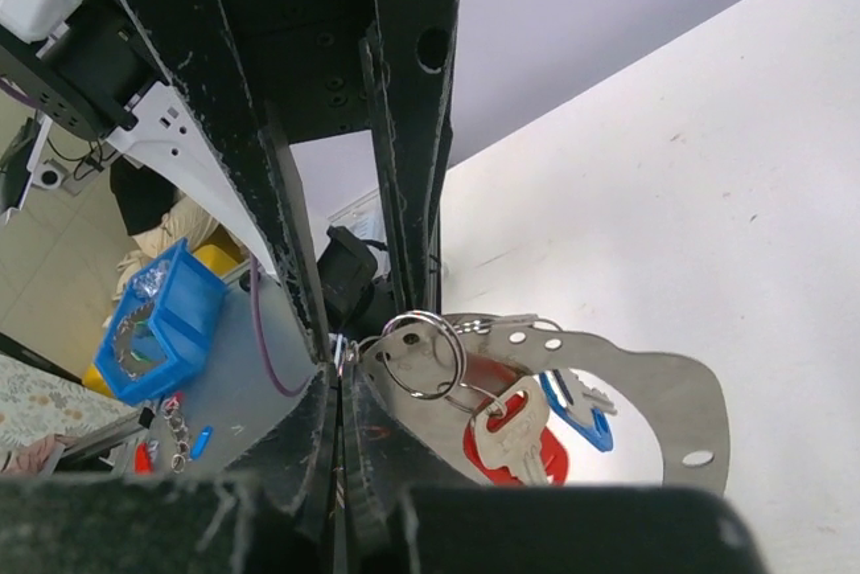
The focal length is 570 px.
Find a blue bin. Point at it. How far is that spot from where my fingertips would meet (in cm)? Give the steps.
Where the fingertips would meet: pixel (341, 373), depth ≈ 14.9 cm
Blue bin: pixel (176, 339), depth ≈ 86.2 cm
Ahead = object depth − fingertip depth = 86.2 − 14.9 = 71.3 cm
Right of the fingertips ≈ -25.7 cm
Down from the fingertips ≈ 3.4 cm
Total distance = √(ahead² + right² + down²) = √(71.3² + (-25.7)² + 3.4²) = 75.9 cm
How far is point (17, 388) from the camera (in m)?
2.377
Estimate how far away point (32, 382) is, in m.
2.425
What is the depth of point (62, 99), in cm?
41.1
